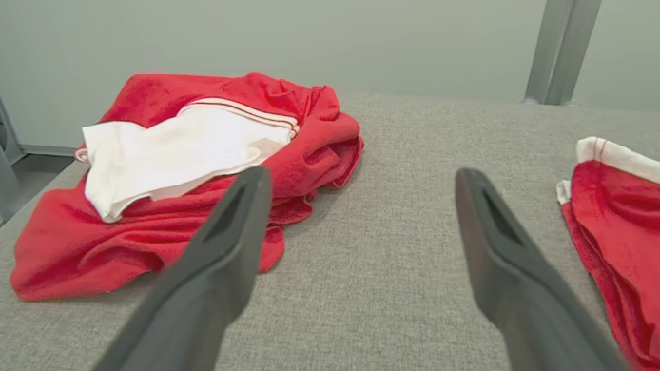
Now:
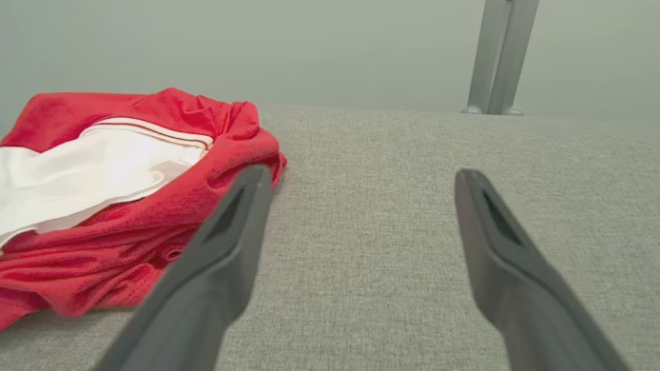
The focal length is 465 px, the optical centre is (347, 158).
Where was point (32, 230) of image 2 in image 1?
[148, 197]
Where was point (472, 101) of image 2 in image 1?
[529, 92]
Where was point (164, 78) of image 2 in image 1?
[226, 65]
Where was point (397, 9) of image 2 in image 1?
[458, 0]
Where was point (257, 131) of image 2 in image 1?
[338, 114]
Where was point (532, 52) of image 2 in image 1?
[594, 45]
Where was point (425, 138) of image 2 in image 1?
[496, 126]
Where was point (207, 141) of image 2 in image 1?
[292, 122]
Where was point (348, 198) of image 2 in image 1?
[426, 180]
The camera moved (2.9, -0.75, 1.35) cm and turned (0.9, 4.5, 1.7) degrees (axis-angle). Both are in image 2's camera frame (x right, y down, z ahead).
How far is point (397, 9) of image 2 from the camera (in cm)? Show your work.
Match in image 1: (458, 0)
Lens distortion: small
With the camera's turn undone = (458, 0) rotated by (-0.9, -4.5, -1.7) degrees = (415, 8)
Parallax in x = 415 - 397 = 18 px
Pixels from centre = 415 - 347 = 68 px
Depth = (focal length × move right - pixels from centre × move ahead) / parallax = (465 × 2.9 - 68 × 1.35) / 18 = (1348.5 - 91.8) / 18 = 1256.7 / 18 = 69.8 cm
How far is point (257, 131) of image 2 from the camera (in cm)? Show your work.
Match in image 1: (338, 114)
Lens distortion: small
With the camera's turn undone = (338, 114) rotated by (-0.9, -4.5, -1.7) degrees = (300, 122)
Parallax in x = 300 - 257 = 43 px
Pixels from centre = 300 - 347 = -47 px
Depth = (focal length × move right - pixels from centre × move ahead) / parallax = (465 × 2.9 - (-47) × 1.35) / 43 = (1348.5 - (-63.45)) / 43 = 1411.95 / 43 = 32.8 cm
